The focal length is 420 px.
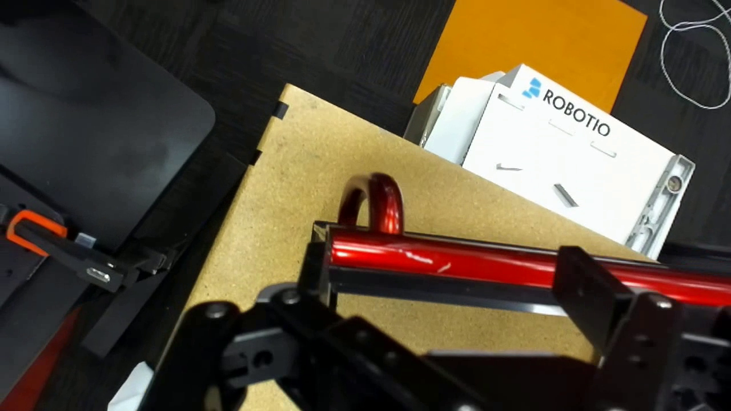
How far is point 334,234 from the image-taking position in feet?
0.690

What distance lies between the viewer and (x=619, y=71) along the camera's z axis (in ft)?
4.616

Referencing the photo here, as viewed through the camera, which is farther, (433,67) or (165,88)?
(433,67)

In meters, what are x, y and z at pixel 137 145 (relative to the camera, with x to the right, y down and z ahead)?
(-0.222, -0.060, 0.408)

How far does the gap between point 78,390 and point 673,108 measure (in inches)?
81.00

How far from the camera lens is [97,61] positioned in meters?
0.401

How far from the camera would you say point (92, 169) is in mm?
399

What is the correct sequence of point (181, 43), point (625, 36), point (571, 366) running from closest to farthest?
point (571, 366)
point (181, 43)
point (625, 36)

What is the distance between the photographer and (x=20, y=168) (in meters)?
0.388

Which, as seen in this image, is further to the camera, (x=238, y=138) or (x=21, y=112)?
(x=238, y=138)

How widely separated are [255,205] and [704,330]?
0.424 meters

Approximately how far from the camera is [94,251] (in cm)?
37.4

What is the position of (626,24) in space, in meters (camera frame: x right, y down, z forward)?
(0.874, -0.616, 1.410)

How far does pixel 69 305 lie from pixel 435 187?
0.399 meters

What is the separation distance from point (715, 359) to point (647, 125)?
1.620m

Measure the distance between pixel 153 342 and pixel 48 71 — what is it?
985 millimetres

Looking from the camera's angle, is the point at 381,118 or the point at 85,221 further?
the point at 381,118

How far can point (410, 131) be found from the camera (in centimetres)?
114.3

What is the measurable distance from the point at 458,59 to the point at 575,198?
0.661 meters

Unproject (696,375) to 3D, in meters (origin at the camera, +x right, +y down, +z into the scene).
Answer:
(0.090, 0.046, 0.115)

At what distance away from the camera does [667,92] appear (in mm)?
1452

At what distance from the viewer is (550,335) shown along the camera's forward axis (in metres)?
0.542

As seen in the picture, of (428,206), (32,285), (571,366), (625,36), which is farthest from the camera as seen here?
(625,36)
